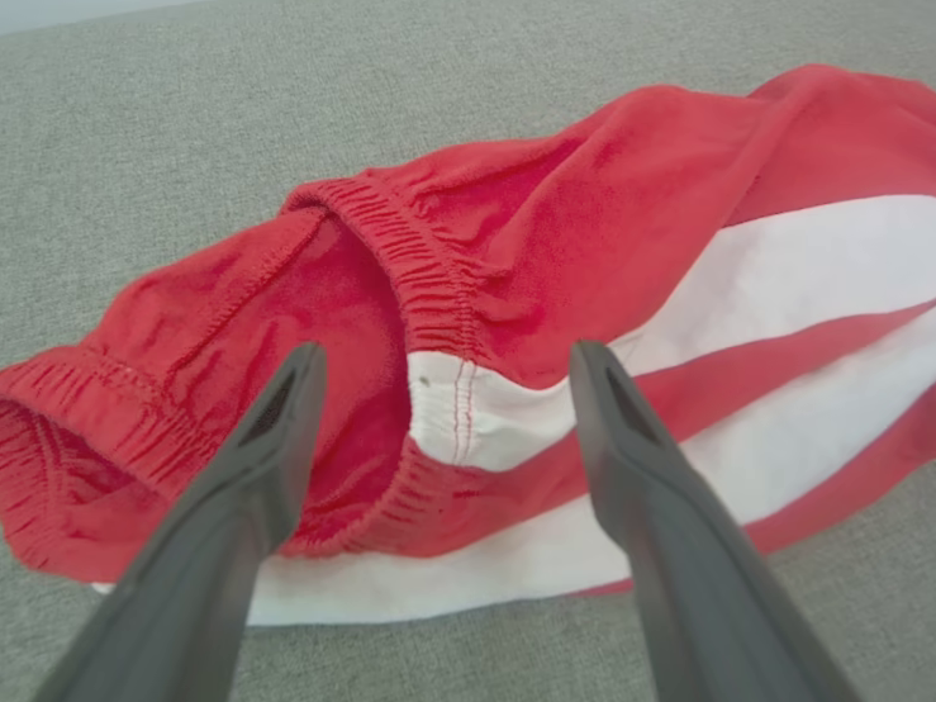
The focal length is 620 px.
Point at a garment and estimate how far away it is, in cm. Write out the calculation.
Location: (803, 238)
Edge pixels: (485, 144), (612, 583)
Size in pixels = √((612 − 485)² + (583 − 144)²) = 457 px
Physical size ≈ 13.0 cm
Distance from the camera = focal length × physical size ÷ size in pixels = 620 × 13.0 ÷ 457 = 17.6 cm
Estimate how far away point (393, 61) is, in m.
0.287
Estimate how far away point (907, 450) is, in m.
0.181
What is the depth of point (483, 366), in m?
0.146
